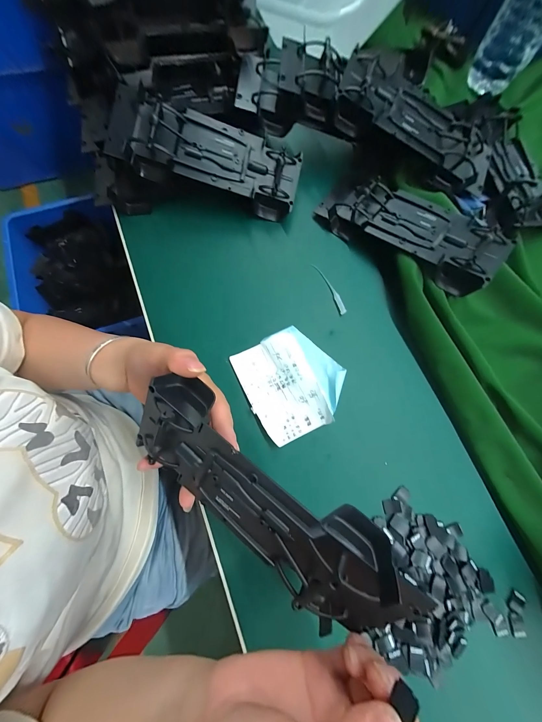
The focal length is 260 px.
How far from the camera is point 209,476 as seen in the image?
0.167m

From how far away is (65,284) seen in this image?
0.808 m

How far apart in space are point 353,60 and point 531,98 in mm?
272

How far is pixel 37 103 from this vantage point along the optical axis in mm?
952

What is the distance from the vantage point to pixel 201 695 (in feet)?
0.462

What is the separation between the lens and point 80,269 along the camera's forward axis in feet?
2.730

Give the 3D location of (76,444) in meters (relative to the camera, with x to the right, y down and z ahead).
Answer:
(-0.175, 0.075, 0.231)

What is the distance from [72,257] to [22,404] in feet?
2.739

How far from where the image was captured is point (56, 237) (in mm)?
830

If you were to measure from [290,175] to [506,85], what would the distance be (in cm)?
33.8

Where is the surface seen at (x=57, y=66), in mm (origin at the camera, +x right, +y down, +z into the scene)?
(-592, -817, 714)

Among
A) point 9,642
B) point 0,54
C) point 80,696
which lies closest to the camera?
point 9,642

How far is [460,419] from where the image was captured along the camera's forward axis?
24.0cm

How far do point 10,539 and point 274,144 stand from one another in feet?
1.346

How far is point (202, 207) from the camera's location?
285mm

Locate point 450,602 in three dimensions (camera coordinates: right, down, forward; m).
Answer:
(0.144, 0.193, 0.205)

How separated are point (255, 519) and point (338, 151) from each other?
36.4cm

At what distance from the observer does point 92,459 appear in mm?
243

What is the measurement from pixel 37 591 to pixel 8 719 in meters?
0.095

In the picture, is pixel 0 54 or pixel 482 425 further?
pixel 0 54

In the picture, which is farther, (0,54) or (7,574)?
(0,54)

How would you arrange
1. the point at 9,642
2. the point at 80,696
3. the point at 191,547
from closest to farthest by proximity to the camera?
the point at 9,642 < the point at 80,696 < the point at 191,547

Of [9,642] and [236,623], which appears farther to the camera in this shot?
[236,623]
